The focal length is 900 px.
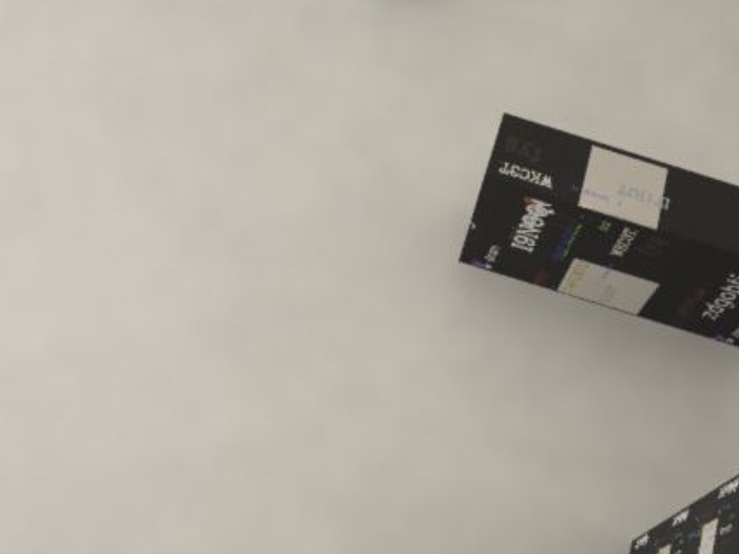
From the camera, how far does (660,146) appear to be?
20.99 inches

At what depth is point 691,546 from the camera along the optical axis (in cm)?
33.7

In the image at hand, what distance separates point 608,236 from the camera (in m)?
0.421

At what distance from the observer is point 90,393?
1.472ft

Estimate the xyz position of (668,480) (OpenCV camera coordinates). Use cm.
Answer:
(15.1, 10.3, 44.0)

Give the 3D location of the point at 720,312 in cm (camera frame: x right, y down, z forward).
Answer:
(18.3, 1.9, 44.9)

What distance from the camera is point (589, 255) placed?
44.1cm

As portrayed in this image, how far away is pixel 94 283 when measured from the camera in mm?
474

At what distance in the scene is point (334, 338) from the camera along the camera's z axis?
1.531ft

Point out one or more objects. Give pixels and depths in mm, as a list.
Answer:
- box (646, 236): 411 mm

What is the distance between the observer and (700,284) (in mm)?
432
